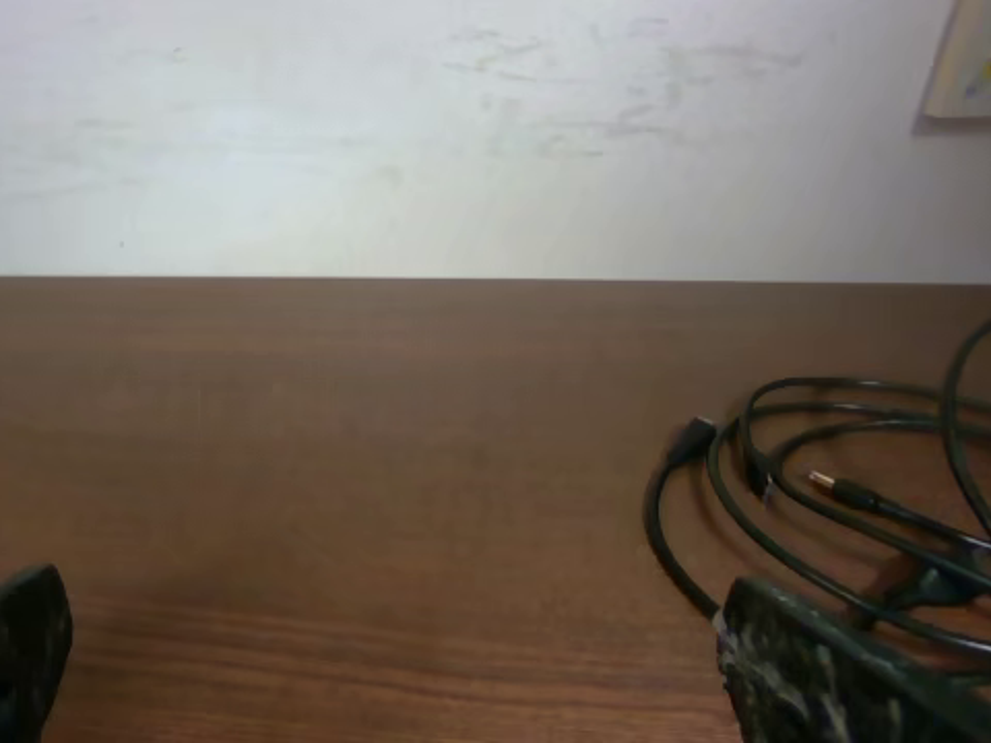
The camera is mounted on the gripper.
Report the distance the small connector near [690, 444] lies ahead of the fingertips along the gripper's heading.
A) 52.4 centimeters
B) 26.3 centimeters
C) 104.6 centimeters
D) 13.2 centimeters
B
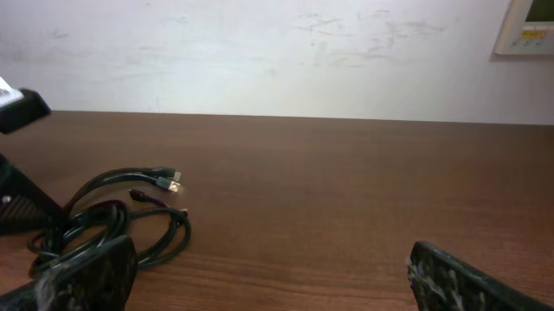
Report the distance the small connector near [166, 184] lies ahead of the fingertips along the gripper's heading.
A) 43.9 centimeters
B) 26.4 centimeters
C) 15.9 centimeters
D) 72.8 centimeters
B
